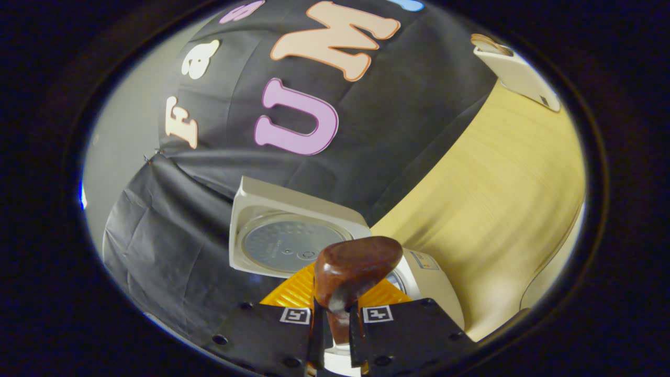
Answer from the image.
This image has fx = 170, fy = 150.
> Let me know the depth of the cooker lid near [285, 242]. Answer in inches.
9.8 inches
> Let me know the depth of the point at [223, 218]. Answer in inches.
25.8 inches
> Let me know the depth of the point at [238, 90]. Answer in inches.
16.7 inches
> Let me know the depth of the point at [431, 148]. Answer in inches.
21.0 inches
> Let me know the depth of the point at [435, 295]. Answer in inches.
6.7 inches
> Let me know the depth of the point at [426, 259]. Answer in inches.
10.2 inches
